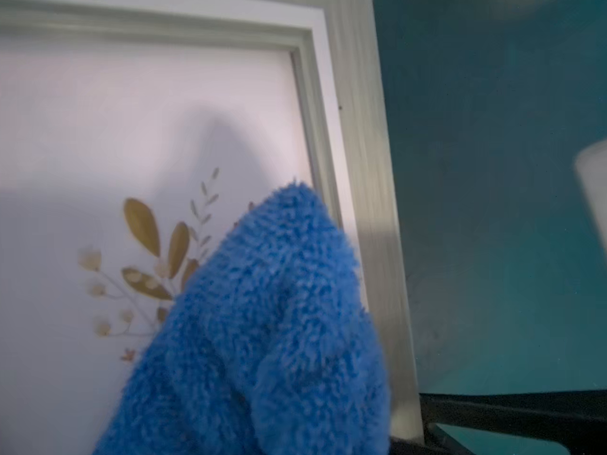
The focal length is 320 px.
Operator: Tell me the distance from the viewpoint to point column 50, row 4.
Robot: 6.9cm
Operator: Give me the direct distance from point column 450, row 123 to point column 492, row 237.
Robot: 6.9cm
Operator: Quick one: depth of point column 412, row 383?
Robot: 12.1cm
